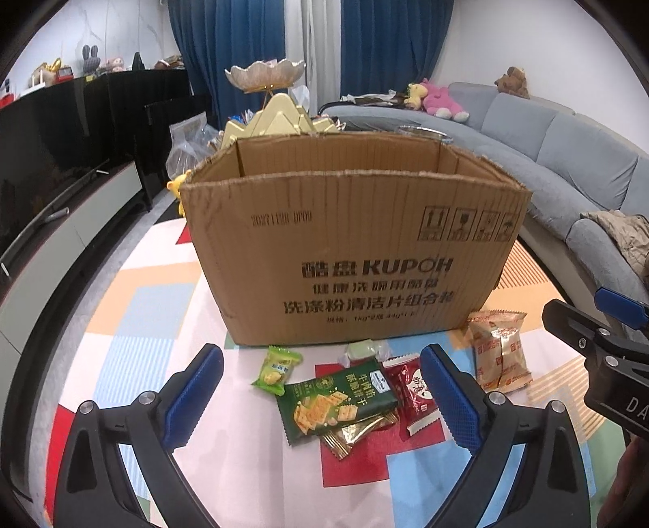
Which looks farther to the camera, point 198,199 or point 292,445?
point 292,445

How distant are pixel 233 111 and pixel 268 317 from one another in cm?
260.0

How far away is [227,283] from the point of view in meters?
0.16

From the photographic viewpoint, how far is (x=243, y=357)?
210mm

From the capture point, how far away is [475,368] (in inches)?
7.48

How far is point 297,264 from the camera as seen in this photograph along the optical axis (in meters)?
0.15

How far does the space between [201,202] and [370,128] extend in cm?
185.7

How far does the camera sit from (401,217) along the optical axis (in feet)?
0.43

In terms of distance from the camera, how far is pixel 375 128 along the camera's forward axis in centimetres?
158.5

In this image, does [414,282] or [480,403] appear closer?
[480,403]

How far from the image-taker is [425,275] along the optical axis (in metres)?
0.16

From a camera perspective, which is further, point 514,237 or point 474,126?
point 474,126

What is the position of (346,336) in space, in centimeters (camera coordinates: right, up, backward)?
(2.1, -5.1, -20.7)

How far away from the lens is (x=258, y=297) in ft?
0.55

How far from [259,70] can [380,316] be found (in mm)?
533

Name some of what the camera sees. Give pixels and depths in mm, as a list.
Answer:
- pale round sweet [360, 350]: 202 mm
- gold wrapper [357, 434]: 149 mm
- small yellow-green packet [276, 369]: 187 mm
- red packet [410, 389]: 165 mm
- cardboard box [353, 243]: 143 mm
- green cracker packet [339, 400]: 164 mm

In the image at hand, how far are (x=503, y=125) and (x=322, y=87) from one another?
1.73 meters

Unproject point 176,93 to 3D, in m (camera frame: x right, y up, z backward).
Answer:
(-1.443, 1.808, -1.656)
